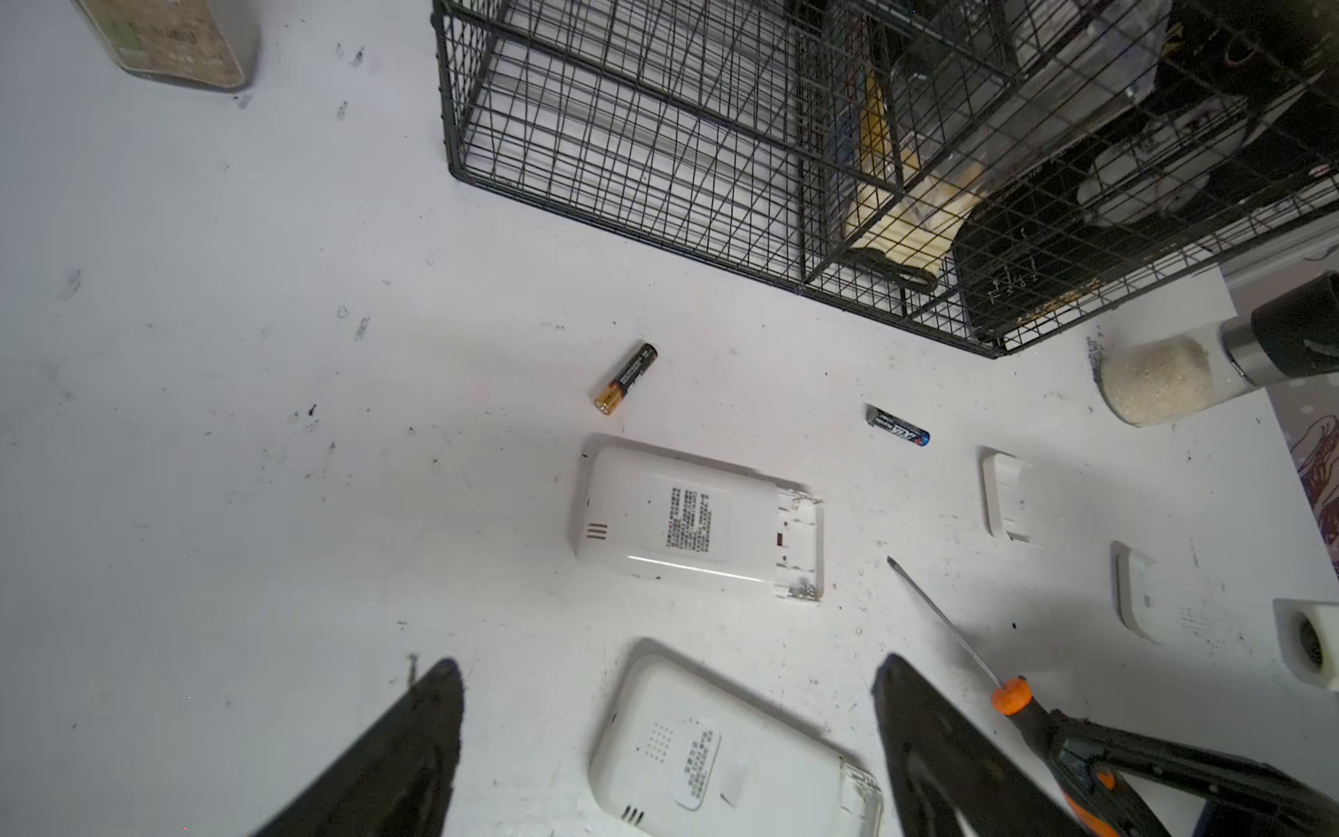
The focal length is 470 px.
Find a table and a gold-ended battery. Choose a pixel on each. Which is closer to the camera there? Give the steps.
Table: pixel (217, 434), depth ≈ 18.4 cm
Gold-ended battery: pixel (626, 379), depth ≈ 24.0 cm
Comparison: 18.4 < 24.0
Closer to the camera: table
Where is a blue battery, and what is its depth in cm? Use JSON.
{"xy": [897, 426], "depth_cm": 29.6}
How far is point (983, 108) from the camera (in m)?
0.195
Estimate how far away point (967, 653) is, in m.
0.271
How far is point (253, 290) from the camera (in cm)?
20.4
